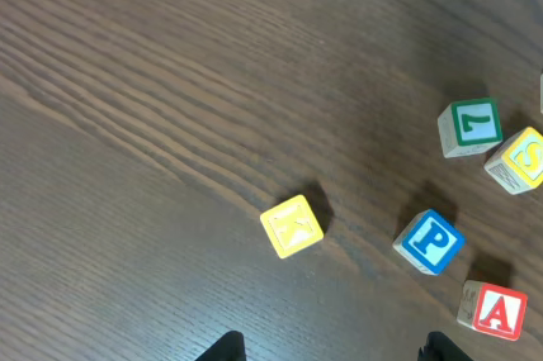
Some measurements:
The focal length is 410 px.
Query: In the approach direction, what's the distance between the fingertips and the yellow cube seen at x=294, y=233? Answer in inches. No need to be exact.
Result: 6in
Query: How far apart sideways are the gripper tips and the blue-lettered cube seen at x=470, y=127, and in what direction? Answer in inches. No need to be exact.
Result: 4in right
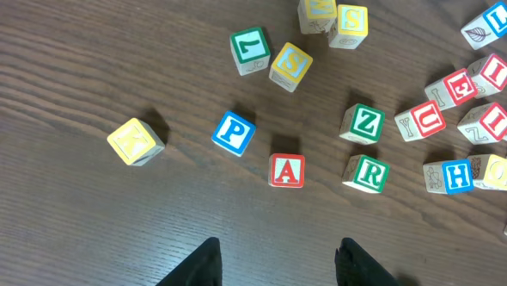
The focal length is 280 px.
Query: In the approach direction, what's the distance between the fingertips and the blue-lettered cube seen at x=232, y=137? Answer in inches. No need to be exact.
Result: 6in
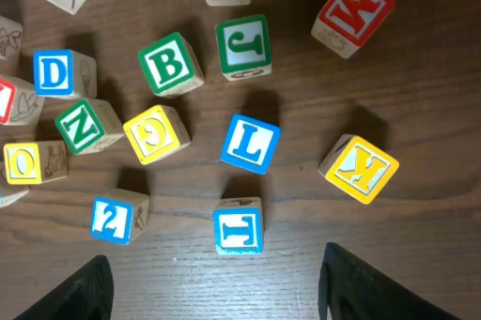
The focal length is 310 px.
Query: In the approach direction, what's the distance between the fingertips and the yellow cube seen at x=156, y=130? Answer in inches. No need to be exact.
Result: 5in
